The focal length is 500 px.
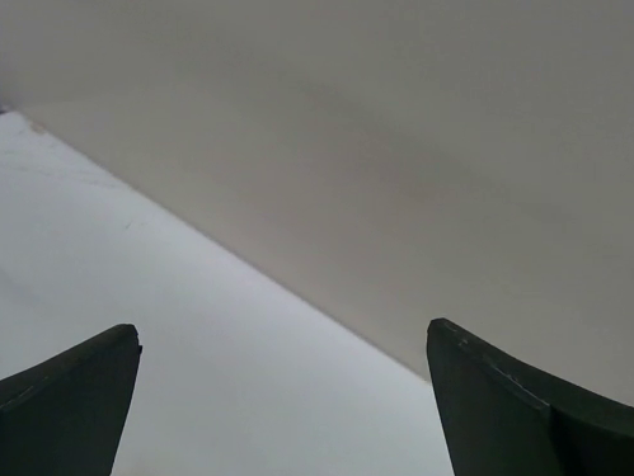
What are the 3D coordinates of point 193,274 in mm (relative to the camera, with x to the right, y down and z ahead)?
(-160, 48, 646)

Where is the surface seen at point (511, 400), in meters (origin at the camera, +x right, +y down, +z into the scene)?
(0.035, 0.029, 0.089)

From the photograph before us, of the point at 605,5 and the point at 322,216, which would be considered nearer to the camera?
the point at 605,5

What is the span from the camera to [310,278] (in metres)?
0.65

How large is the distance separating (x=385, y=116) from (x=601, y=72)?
7.11 inches

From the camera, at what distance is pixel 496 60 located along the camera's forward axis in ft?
1.39

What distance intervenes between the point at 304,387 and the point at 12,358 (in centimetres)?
31.3

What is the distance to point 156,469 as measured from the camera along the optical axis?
0.46 m

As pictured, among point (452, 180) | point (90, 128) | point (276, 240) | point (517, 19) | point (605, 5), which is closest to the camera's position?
point (605, 5)

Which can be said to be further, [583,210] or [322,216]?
[322,216]

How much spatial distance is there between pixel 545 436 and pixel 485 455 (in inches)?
1.11

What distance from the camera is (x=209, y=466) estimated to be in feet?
1.57

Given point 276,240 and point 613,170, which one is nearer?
point 613,170

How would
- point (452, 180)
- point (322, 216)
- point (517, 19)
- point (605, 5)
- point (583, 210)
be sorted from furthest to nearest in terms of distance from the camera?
point (322, 216), point (452, 180), point (583, 210), point (517, 19), point (605, 5)

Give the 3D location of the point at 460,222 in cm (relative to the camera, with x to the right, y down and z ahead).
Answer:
(14.4, -1.5, 51.2)

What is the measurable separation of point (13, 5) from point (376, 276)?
587 mm

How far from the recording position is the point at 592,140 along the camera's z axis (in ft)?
1.38

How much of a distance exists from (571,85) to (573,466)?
0.41 m

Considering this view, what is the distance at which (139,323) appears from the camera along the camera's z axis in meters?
0.57

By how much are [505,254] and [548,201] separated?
7.0cm

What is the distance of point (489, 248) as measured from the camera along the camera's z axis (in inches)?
20.09

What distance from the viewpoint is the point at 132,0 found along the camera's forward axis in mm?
563

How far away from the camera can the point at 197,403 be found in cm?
52.3
